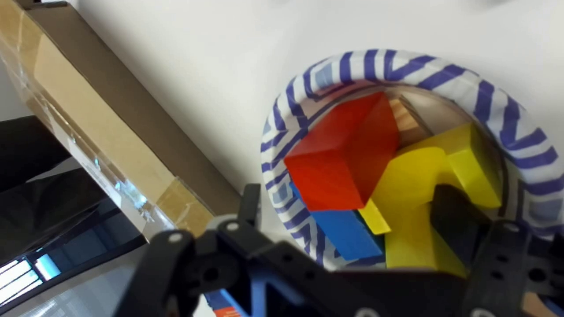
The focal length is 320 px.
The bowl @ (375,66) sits 12.3 cm from the camera.
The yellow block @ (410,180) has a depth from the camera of 15.6 cm.
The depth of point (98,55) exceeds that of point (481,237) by 14.3 cm.
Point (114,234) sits 315.4 cm from the camera.
